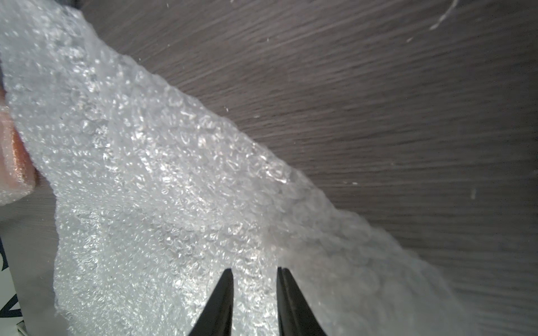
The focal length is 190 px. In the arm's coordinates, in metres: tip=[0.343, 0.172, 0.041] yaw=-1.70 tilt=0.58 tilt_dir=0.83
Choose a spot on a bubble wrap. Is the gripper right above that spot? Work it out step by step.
Bubble wrap: pixel (137, 260)
Spot straight below the gripper: (286, 246)
Gap right in the image ≈ -0.146 m
Gap up in the image ≈ -0.046 m
Image right, in the arm's axes = (cos(yaw), sin(yaw)) = (cos(-1.70), sin(-1.70)) = (-0.129, -0.992)
Image up, in the arm's axes = (-sin(yaw), cos(yaw)) = (0.992, -0.129)
Move = gap right * image right + gap up * image up = -0.146 * (-0.129, -0.992) + (-0.046) * (0.992, -0.129) = (-0.027, 0.151) m
Goal = tip + move = (0.343, 0.172) + (-0.027, 0.151) = (0.316, 0.323) m
Length of the move = sqrt((-0.027)^2 + 0.151^2) = 0.153 m
Lined up (within 0.02 m)? 0.153 >= 0.02, so no
